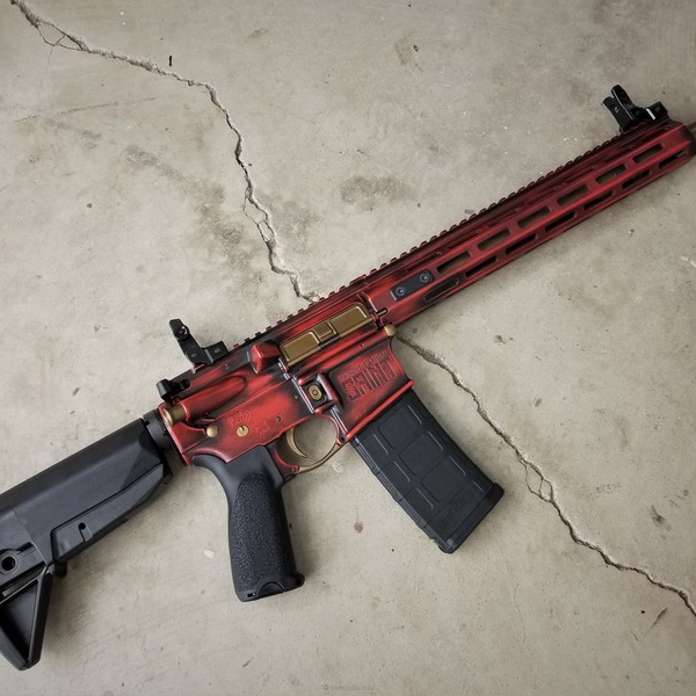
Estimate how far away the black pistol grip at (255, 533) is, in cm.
54.5
